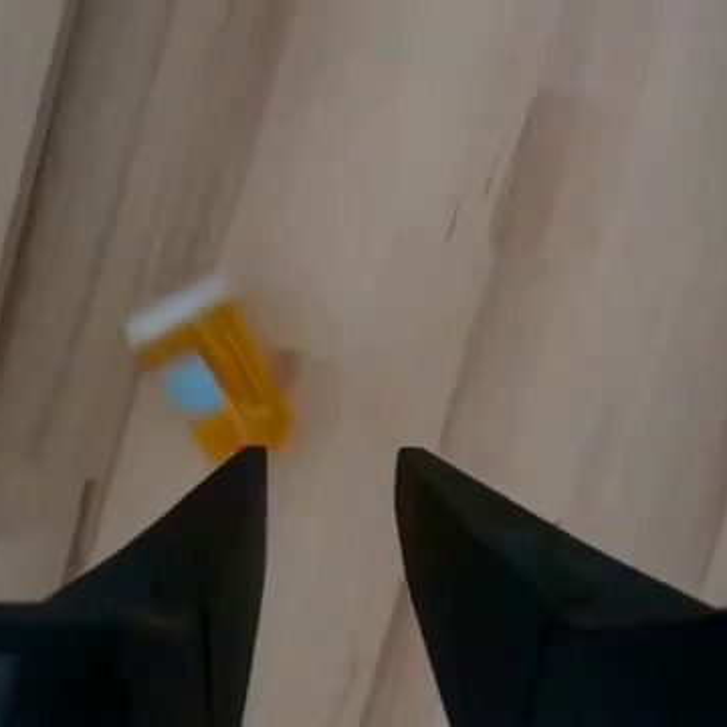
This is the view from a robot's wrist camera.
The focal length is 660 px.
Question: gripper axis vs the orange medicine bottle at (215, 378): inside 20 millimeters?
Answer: no

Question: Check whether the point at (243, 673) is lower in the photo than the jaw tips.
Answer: yes

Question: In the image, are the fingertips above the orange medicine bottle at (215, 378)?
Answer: no

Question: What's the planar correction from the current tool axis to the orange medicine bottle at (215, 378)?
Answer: left 40 millimeters / down 43 millimeters

